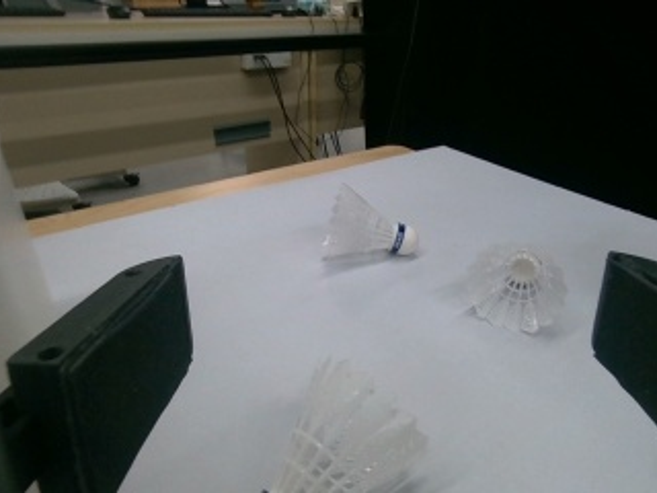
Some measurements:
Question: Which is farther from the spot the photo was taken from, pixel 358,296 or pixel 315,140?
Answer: pixel 315,140

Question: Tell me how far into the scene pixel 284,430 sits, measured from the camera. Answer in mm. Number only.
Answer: 231

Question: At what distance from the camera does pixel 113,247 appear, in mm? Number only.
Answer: 398

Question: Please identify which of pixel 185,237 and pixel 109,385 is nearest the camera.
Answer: pixel 109,385

